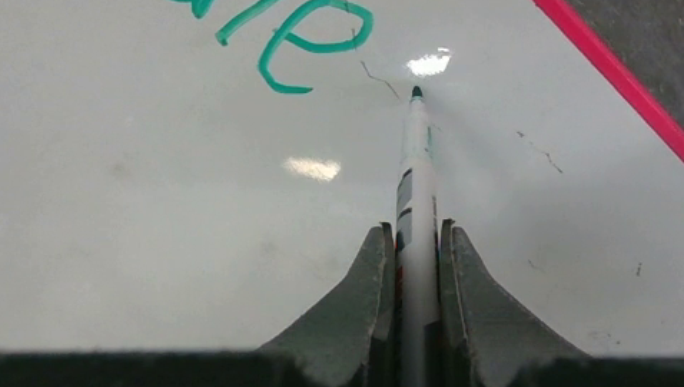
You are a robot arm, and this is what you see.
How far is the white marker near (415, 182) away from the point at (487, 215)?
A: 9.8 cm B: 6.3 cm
B
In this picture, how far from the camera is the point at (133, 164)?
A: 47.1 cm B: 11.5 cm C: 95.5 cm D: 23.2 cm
D
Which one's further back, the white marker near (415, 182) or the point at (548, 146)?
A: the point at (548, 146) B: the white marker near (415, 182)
A
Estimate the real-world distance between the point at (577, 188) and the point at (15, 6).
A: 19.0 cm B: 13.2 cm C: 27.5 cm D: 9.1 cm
A
